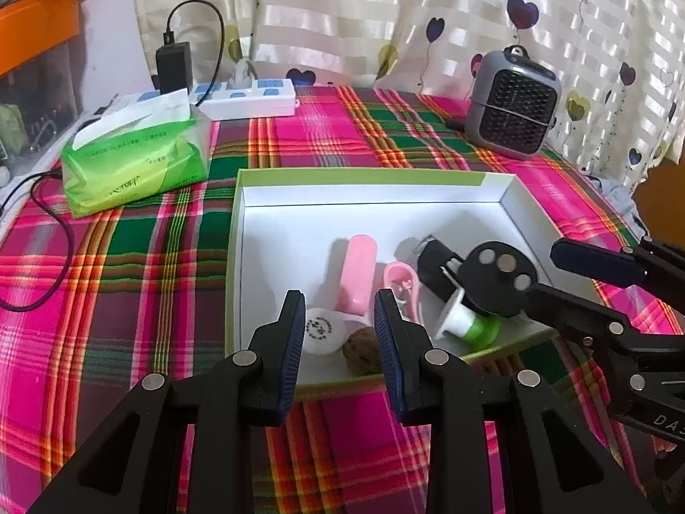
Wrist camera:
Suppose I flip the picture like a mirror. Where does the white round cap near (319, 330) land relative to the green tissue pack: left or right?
left
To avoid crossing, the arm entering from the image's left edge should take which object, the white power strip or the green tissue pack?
the green tissue pack
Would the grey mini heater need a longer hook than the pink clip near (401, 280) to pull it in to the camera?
yes
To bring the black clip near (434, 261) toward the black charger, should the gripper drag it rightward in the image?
no
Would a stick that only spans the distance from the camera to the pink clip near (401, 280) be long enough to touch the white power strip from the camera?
no
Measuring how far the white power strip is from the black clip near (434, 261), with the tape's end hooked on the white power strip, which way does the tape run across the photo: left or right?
right
